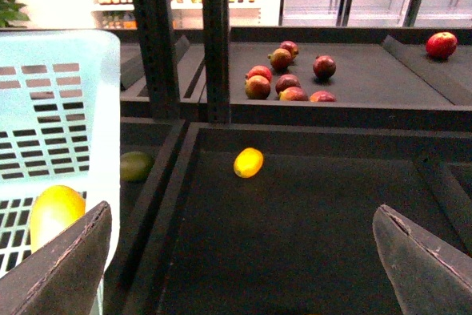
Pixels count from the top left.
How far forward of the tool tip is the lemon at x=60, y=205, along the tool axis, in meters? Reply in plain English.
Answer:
Only counting the approach direction, the lemon at x=60, y=205 is forward of the fingertip plane by 0.155 m.
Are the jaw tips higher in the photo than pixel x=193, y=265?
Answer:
Yes.
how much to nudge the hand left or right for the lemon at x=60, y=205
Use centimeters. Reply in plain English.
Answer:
The lateral move that lines the hand up with the lemon at x=60, y=205 is 15.7 cm to the left.
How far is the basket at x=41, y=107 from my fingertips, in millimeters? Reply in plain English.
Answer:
The Euclidean distance from the gripper fingertips to the basket at x=41, y=107 is 340 mm.
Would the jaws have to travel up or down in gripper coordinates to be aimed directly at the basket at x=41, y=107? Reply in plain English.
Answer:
In the end effector's frame, pointing straight at the basket at x=41, y=107 requires the gripper to move down.
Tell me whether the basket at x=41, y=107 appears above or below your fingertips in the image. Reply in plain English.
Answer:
In the image, the basket at x=41, y=107 is above the fingertips.
